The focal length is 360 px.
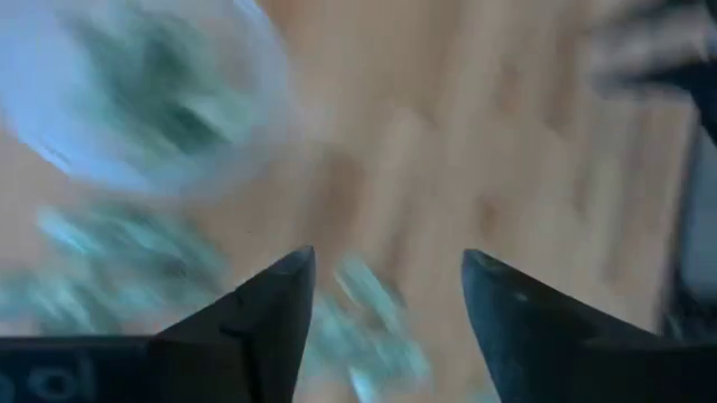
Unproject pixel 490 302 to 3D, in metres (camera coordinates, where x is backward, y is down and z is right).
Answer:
(-0.088, 0.024, 0.031)

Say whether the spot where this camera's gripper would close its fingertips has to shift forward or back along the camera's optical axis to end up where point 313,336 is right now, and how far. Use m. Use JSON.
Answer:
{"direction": "forward", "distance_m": 0.136}

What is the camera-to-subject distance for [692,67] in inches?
10.21

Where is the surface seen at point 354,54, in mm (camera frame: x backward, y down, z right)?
(-270, -113, -5)

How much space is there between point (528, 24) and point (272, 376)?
0.377 metres

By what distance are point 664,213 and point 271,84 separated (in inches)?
17.24

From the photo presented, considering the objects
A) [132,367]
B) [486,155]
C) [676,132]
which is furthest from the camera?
[676,132]

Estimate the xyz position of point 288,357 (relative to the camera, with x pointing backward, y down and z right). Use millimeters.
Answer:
(-80, 34, -16)

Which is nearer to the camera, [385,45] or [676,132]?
[385,45]

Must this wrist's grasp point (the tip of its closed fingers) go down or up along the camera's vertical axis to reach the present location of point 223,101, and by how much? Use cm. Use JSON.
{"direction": "up", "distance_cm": 8.7}

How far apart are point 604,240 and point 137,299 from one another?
40.5 cm

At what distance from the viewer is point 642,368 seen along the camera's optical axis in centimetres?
4.8

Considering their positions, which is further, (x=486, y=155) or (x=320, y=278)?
(x=486, y=155)

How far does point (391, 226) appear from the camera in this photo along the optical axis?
0.275 m

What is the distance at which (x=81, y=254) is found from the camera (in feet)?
0.657

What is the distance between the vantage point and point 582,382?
5.9cm

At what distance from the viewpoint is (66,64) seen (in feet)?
0.670

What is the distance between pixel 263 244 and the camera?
0.789 feet

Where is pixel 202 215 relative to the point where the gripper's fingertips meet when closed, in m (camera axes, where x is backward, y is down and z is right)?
(-0.118, -0.013, -0.110)

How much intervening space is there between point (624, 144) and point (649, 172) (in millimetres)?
48

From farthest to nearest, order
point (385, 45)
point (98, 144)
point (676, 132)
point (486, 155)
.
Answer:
point (676, 132)
point (486, 155)
point (385, 45)
point (98, 144)

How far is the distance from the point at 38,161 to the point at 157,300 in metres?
0.100

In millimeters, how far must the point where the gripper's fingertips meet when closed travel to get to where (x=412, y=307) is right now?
182

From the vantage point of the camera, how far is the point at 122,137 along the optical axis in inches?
8.39

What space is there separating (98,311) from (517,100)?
350 millimetres

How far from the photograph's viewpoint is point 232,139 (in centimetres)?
23.6

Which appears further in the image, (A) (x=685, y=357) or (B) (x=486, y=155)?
(B) (x=486, y=155)
